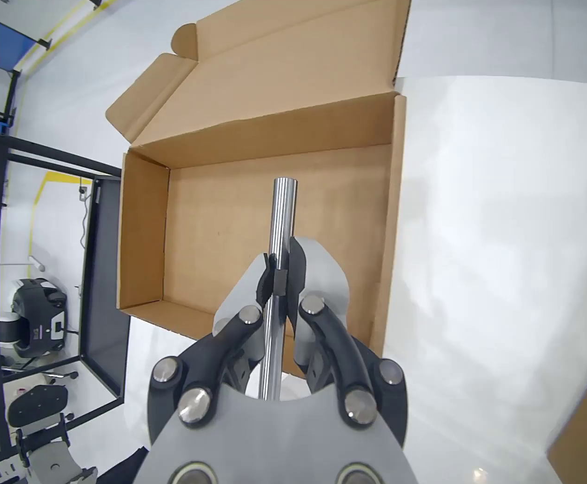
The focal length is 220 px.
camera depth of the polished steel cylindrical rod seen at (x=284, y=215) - 120 mm
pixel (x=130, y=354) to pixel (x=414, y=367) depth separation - 165 mm
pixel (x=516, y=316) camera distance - 174 mm
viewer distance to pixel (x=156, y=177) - 301 mm
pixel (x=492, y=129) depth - 179 mm
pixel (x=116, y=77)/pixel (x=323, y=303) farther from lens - Pixel (x=116, y=77)
